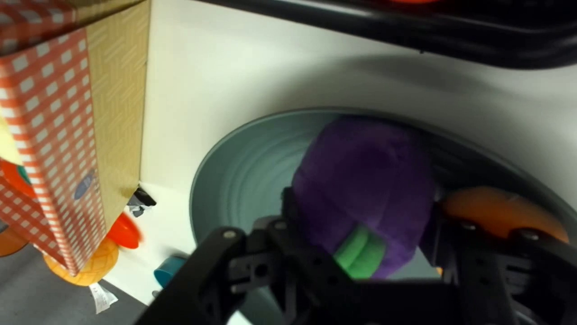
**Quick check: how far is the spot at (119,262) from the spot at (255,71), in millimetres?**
547 mm.

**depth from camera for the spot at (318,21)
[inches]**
5.1 in.

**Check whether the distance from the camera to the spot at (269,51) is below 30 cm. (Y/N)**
Y.

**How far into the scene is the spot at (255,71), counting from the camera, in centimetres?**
19.1 cm.

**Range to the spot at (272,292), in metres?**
0.122 m.

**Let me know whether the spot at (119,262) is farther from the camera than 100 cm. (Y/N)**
N.

